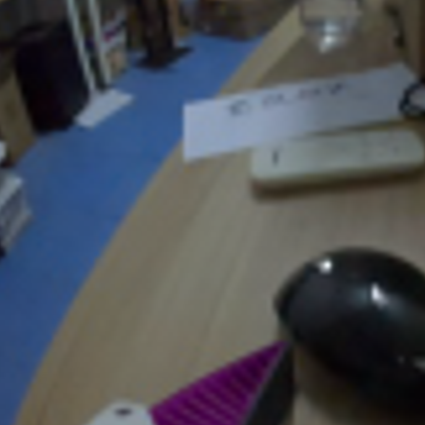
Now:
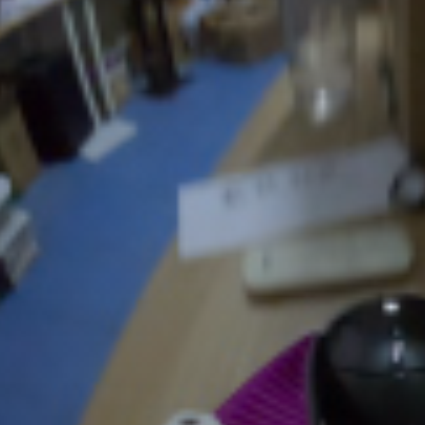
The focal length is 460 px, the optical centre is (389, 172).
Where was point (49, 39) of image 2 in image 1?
[48, 8]
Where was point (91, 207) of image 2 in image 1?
[85, 172]
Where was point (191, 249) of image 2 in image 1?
[195, 153]
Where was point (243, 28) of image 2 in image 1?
[242, 0]
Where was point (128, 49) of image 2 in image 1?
[126, 21]
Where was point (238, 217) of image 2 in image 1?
[245, 125]
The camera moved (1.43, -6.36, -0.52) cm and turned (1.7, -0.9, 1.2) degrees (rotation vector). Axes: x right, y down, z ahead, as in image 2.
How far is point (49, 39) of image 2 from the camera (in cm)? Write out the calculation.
In image 1: (48, 8)
Lens distortion: too large to triangulate
Estimated depth ≈ 194.5 cm
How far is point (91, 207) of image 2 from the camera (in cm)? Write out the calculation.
In image 1: (85, 172)
Lens distortion: too large to triangulate
Estimated depth ≈ 149.9 cm
